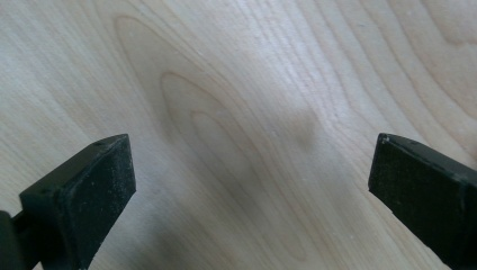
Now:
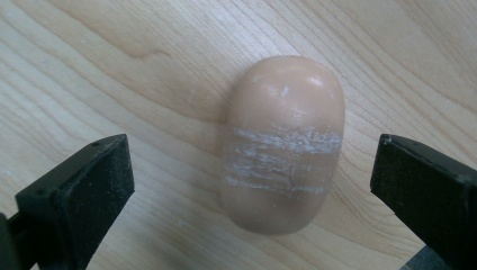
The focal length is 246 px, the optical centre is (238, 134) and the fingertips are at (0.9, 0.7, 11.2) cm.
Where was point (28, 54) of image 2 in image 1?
[350, 13]
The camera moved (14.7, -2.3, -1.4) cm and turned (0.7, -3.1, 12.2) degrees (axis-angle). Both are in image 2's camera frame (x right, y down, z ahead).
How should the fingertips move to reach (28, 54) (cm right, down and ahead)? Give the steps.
In image 1: (350, 13)
Lens distortion: small
Without the rotation = (350, 13) rotated by (-0.7, 3.1, -12.2) degrees = (337, -9)
Disparity in x = 337 - 28 = 309 px
Pixels from centre = 337 - 238 = 99 px
Depth = (focal length · move right - pixels from centre · move ahead) / disparity = (246 · 14.7 - 99 · (-1.4)) / 309 = (3616.2 - (-138.6)) / 309 = 3754.8 / 309 = 12.2 cm
Right of the camera = (x - centre x) · depth / focal length = (28 - 238) · 12.2 / 246 = -10.4 cm
Down from the camera = (y - centre y) · depth / focal length = (54 - 134) · 12.2 / 246 = -4.0 cm
From the fingertips = (right, down, depth) - fingertips = (-10.4, -4.0, 12.2) - (0.9, 0.7, 11.2) = (-11.3, -4.7, 1.0) cm
Between the fingers? no
